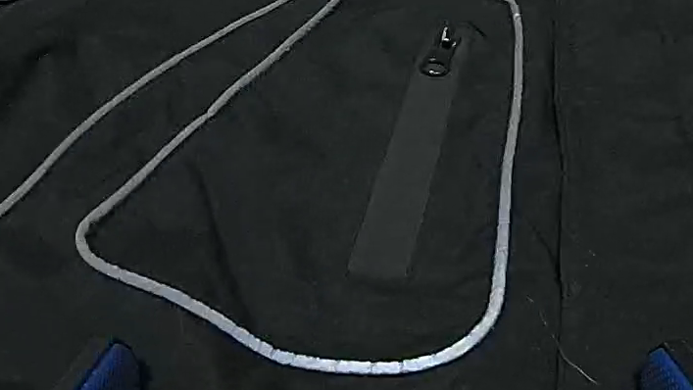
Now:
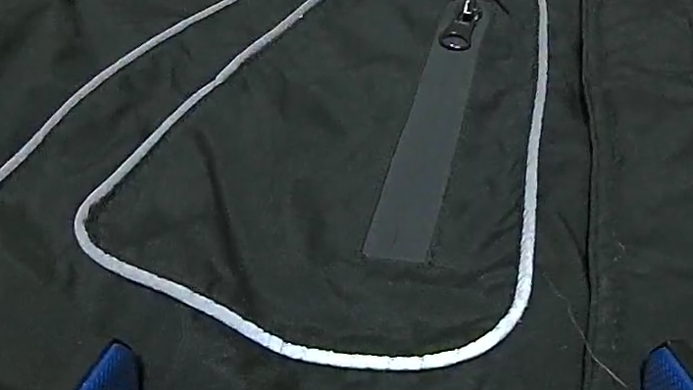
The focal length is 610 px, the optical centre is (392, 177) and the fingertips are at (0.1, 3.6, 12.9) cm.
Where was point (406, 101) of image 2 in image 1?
[388, 125]
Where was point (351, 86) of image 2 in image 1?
[335, 113]
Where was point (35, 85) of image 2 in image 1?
[39, 122]
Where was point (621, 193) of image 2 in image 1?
[592, 205]
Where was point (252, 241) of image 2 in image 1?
[243, 257]
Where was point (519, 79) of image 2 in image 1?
[495, 101]
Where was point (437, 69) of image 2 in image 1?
[418, 94]
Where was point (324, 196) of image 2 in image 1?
[312, 215]
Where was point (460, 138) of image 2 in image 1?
[439, 159]
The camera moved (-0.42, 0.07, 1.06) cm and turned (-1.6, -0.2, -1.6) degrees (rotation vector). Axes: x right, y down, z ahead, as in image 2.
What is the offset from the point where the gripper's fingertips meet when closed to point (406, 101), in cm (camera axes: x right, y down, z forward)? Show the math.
Match in image 1: (388, 125)
Lens distortion: small
Without the rotation = (388, 125) rotated by (1.6, 0.2, 1.6) degrees = (392, 108)
Shift in x = 392 - 406 = -14 px
Pixels from centre = 392 - 392 = 0 px
Depth = (focal length * move right - pixels from centre * move ahead) / shift = (610 * (-0.42) - 0 * 1.06) / (-14) = (-256.2 - 0) / (-14) = -256.2 / (-14) = 18.3 cm
Right of the camera = (x - centre x) * depth / focal length = (406 - 392) * 18.3 / 610 = 0.4 cm
Down from the camera = (y - centre y) * depth / focal length = (101 - 177) * 18.3 / 610 = -2.3 cm
Offset = (right, down, depth) - fingertips = (0.4, -2.3, 18.3) - (0.1, 3.6, 12.9) = (0.3, -5.9, 5.4) cm
Between the fingers? no
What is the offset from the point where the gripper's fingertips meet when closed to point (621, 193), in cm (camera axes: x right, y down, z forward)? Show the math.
Match in image 1: (592, 205)
Lens distortion: too large to triangulate
Depth by eye ~ 14.7 cm
Right of the camera ~ 5.8 cm
Down from the camera ~ 0.4 cm
Offset = (right, down, depth) - fingertips = (5.8, 0.4, 14.7) - (0.1, 3.6, 12.9) = (5.7, -3.2, 1.8) cm
Between the fingers? no
